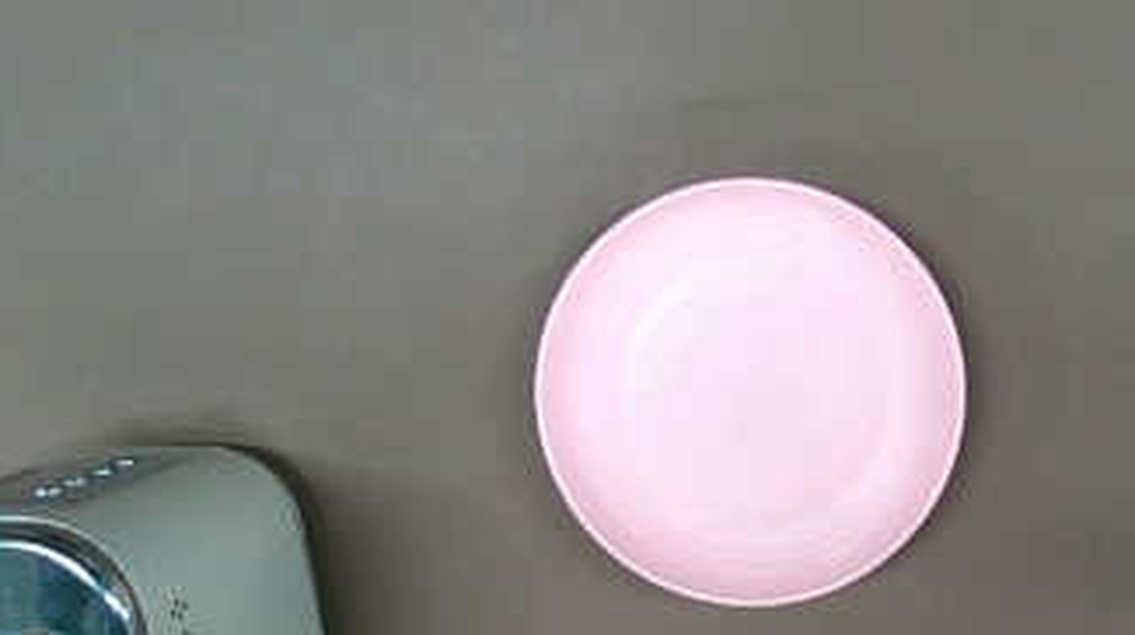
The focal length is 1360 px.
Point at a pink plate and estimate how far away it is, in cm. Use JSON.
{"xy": [752, 364], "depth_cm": 64.1}
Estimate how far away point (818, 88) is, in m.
0.622
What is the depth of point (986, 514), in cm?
65.0
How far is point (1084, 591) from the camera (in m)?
0.654
